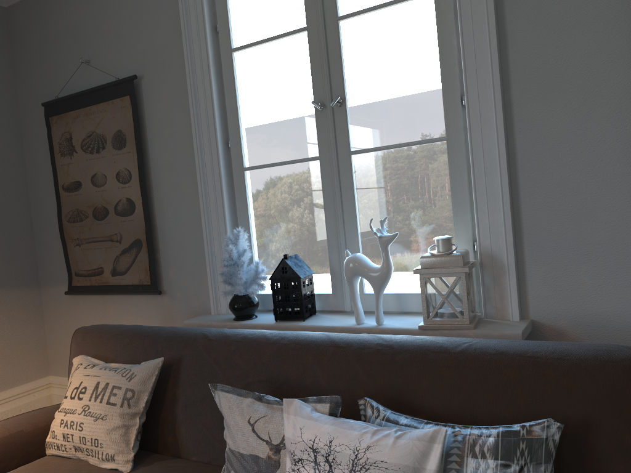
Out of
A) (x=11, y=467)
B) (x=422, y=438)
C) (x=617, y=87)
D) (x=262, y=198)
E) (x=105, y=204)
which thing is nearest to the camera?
(x=422, y=438)

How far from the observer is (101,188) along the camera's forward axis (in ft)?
9.82

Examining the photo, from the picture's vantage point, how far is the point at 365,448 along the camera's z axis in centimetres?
130

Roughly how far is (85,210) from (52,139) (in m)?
0.48

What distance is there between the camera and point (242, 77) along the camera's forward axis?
8.36ft

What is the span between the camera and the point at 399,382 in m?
1.55

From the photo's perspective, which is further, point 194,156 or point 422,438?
point 194,156

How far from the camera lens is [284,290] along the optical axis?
2.30 m

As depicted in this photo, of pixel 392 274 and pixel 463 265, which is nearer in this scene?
pixel 463 265

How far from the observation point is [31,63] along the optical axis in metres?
3.28

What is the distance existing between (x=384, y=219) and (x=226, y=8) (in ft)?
4.24

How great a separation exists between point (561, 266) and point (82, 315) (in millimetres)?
2631

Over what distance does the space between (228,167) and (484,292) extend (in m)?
1.33

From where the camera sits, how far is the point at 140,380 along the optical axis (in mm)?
1923

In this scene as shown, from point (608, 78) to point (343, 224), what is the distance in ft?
3.63

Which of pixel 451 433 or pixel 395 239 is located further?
pixel 395 239

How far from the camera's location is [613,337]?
1815mm

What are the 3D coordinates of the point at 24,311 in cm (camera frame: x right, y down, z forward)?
(-177, 48, 334)

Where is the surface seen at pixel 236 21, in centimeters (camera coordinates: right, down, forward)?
(-37, -98, 254)

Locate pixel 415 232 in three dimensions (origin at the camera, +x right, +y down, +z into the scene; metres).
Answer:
(0.40, 0.00, 2.19)

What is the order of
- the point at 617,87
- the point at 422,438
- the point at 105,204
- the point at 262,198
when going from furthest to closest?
the point at 105,204
the point at 262,198
the point at 617,87
the point at 422,438

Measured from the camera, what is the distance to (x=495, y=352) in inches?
57.2

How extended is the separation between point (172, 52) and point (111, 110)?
49cm
